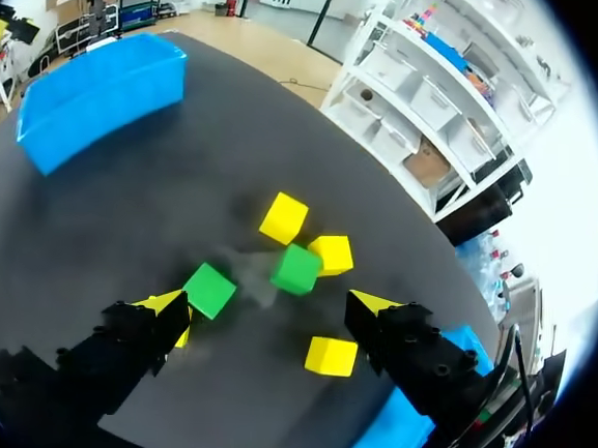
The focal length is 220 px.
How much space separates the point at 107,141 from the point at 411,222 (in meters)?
0.417

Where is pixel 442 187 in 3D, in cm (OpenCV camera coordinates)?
(119.0, -28.5, 151.5)

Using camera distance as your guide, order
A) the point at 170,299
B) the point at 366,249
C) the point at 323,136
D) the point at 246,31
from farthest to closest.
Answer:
the point at 246,31 → the point at 323,136 → the point at 366,249 → the point at 170,299

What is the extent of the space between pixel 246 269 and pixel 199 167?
116 millimetres

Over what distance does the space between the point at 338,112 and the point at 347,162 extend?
4.325ft

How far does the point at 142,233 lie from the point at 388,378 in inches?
11.27

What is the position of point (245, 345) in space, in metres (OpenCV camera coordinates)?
(-0.041, 0.098, 0.153)

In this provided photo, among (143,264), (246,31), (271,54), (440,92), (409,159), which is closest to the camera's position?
(143,264)

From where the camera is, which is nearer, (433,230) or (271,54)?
(433,230)

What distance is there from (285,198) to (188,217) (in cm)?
9.0

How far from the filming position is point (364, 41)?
2.951 ft

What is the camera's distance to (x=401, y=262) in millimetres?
252

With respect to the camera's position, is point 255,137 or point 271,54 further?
point 271,54

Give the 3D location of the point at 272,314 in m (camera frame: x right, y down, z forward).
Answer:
(-0.021, 0.076, 0.173)

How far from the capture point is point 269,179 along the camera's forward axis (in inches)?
9.01

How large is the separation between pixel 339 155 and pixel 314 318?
210 millimetres

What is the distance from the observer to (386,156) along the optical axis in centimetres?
136.9

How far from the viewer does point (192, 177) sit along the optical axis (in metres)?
0.196

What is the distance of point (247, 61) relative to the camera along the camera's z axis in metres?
1.680

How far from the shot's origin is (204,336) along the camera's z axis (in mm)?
144

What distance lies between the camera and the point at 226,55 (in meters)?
0.320

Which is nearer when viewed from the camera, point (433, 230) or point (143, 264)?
point (143, 264)

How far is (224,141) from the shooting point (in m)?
0.228
